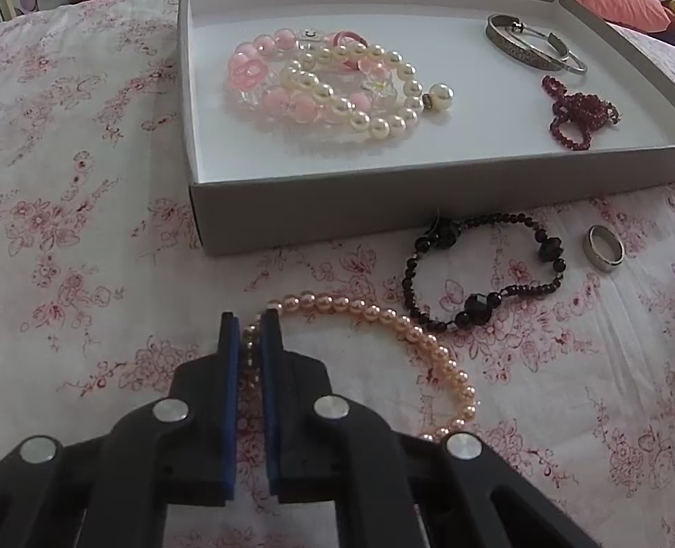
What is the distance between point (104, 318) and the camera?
0.405 ft

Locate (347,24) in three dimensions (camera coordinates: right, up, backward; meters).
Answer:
(0.013, 0.158, -0.243)

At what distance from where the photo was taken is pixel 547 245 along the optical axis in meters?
0.156

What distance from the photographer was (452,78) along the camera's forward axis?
0.220m

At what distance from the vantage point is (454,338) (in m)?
0.137

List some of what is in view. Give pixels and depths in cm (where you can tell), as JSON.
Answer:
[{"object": "peach pearl strand", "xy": [419, 348]}, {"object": "silver ring", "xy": [605, 247]}, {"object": "black bead bracelet", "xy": [482, 278]}, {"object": "grey tray", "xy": [426, 194], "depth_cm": 13.9}]

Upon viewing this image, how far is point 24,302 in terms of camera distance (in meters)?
0.121

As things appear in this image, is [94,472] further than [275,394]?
No

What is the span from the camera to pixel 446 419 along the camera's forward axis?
122 mm

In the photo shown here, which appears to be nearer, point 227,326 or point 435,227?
point 227,326

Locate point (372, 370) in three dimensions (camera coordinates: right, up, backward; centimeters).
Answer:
(1.1, -2.9, -12.8)

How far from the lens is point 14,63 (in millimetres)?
203

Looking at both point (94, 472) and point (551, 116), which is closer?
point (94, 472)

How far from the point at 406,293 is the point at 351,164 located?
61 millimetres

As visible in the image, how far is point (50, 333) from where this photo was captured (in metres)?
0.117

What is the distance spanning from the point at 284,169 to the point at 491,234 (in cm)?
8.7

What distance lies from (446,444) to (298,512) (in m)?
0.052

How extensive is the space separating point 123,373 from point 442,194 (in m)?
0.118
